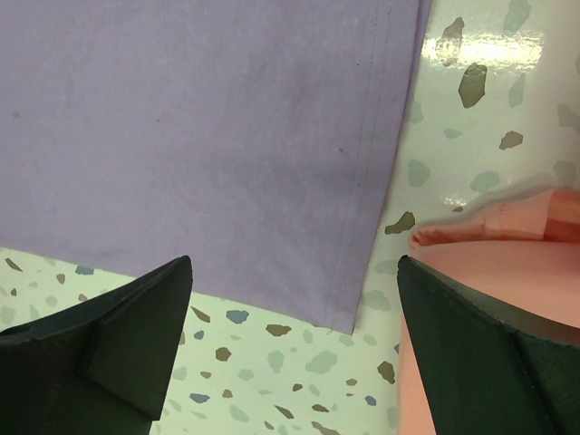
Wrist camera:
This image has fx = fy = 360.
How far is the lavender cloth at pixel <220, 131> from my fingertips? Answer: 10.9 centimeters
